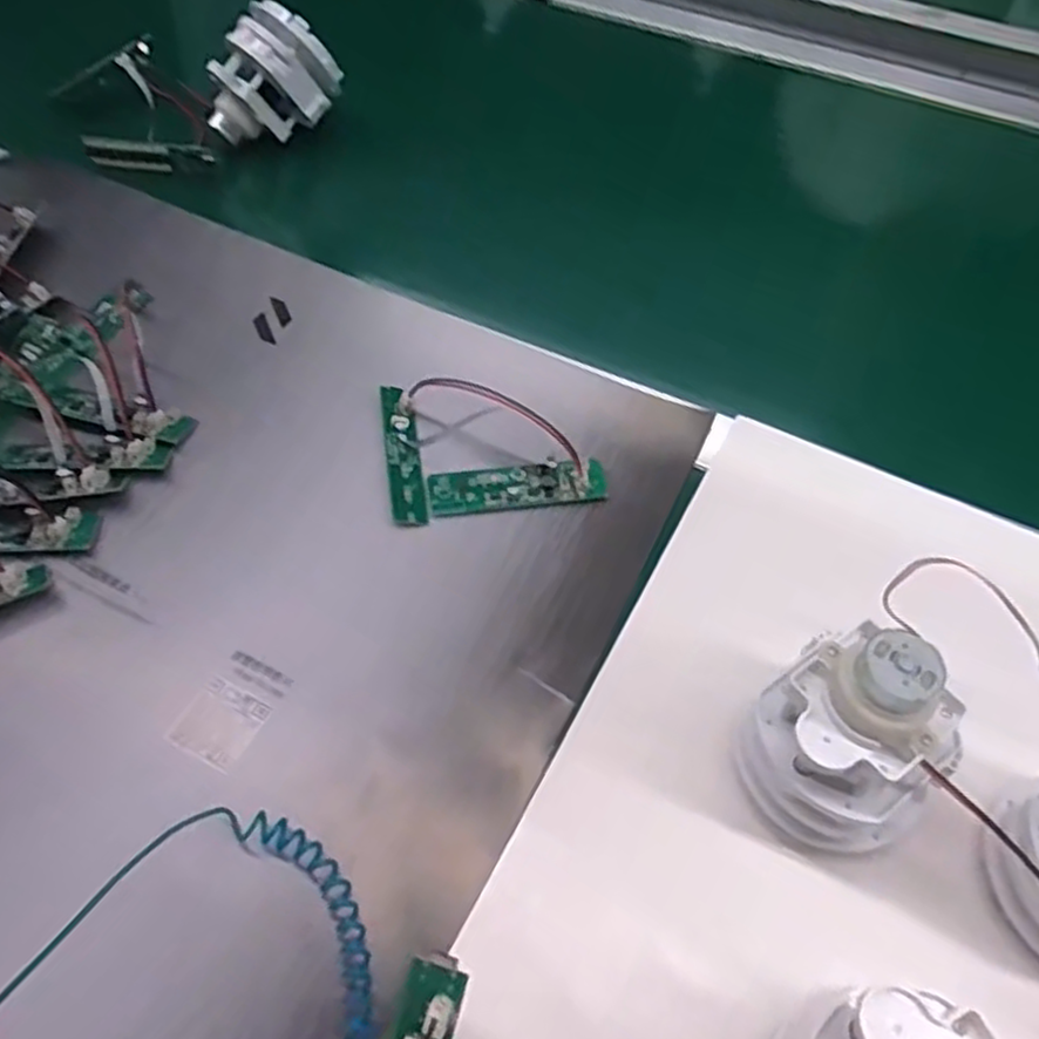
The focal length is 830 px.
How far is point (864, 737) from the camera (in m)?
0.252
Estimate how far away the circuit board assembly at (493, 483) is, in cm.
39.4
